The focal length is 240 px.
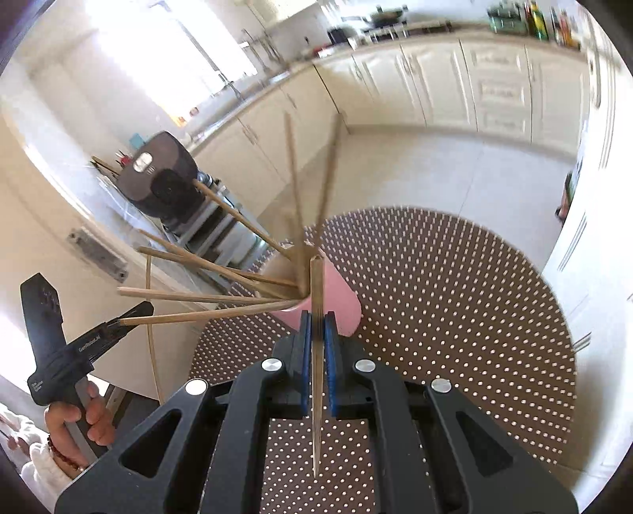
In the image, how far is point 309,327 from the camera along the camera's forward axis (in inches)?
4.18

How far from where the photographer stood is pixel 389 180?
142.2cm

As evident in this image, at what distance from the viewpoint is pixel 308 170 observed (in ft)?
6.224

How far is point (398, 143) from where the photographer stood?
1596 millimetres

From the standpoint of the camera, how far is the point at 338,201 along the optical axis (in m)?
1.527

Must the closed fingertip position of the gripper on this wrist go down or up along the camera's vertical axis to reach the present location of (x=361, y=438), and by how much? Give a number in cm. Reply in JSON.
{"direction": "down", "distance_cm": 14.4}

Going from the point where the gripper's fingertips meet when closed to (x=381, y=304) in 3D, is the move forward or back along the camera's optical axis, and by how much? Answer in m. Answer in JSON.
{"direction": "forward", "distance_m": 0.143}

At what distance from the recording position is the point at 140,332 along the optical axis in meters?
0.367

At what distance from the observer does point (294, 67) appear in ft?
5.680

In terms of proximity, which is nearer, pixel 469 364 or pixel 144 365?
pixel 469 364

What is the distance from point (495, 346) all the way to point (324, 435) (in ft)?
0.652

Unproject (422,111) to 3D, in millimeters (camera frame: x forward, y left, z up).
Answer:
(1379, -759, 1036)

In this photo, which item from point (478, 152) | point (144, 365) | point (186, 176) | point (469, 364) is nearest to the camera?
point (469, 364)

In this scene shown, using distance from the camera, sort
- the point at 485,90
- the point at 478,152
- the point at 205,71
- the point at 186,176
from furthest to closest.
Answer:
the point at 205,71 → the point at 478,152 → the point at 485,90 → the point at 186,176

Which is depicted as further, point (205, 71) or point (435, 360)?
point (205, 71)

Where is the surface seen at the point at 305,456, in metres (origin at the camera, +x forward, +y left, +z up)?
(0.199, 0.011, -0.216)

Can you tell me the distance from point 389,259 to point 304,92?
1.853 m

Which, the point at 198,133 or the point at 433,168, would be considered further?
the point at 198,133

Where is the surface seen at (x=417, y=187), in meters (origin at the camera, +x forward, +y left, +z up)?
(1.284, -0.590, 0.407)

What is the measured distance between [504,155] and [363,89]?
1127 mm

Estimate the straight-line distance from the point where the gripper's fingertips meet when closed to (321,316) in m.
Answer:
0.017

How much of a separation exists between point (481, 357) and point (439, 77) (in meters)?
1.611

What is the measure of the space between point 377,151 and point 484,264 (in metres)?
1.654

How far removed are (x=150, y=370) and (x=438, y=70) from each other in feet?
6.169

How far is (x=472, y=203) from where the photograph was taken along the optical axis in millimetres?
1047

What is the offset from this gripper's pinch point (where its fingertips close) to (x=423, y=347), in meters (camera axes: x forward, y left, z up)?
(0.091, -0.109, -0.055)

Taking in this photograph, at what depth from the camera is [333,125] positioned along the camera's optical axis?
1.842 metres
